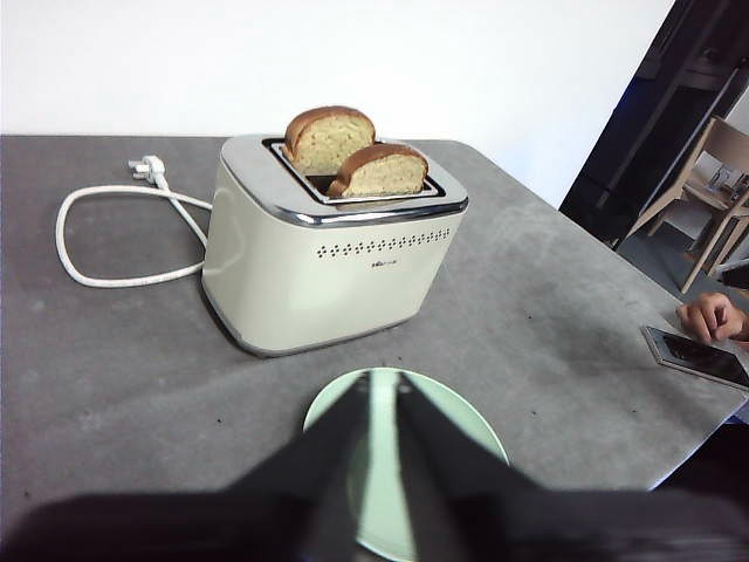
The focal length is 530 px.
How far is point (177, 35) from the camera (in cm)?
76.1
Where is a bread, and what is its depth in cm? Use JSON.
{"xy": [379, 175], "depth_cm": 48.4}
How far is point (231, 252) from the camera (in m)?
0.497
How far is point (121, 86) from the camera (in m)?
0.762
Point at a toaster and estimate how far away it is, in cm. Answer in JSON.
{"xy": [328, 252], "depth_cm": 46.7}
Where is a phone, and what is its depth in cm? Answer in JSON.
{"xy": [694, 357], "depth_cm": 80.8}
